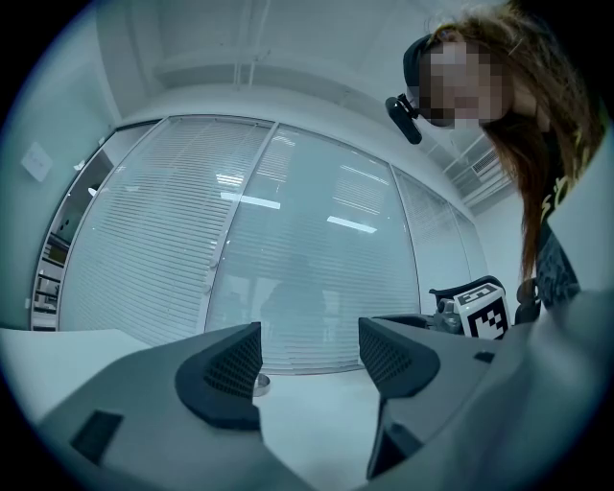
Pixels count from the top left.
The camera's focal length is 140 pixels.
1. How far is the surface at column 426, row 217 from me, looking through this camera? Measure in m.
about 1.030 m
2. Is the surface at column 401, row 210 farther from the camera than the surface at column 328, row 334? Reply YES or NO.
YES
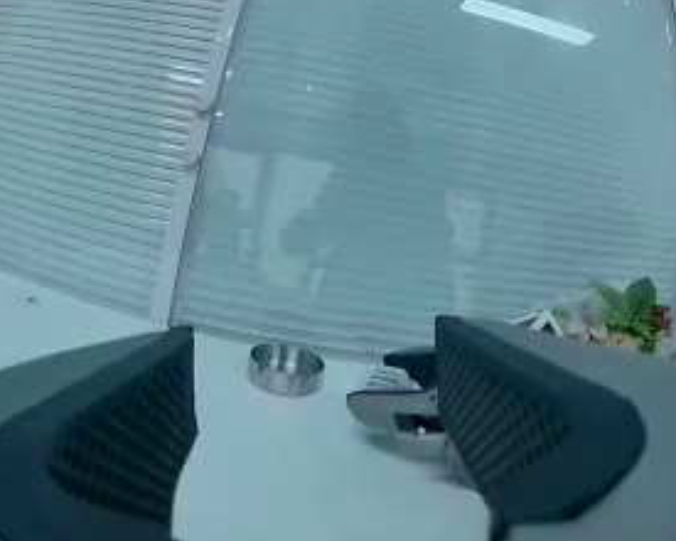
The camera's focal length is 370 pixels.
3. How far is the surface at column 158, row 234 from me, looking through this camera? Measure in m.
about 0.584 m
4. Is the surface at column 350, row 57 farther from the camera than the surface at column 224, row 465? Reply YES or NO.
YES
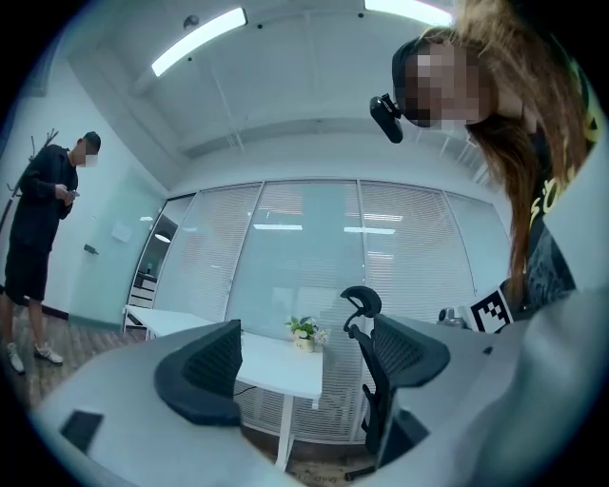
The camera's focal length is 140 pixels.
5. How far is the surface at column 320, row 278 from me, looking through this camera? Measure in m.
about 1.009 m
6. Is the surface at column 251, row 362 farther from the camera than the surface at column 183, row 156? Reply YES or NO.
NO
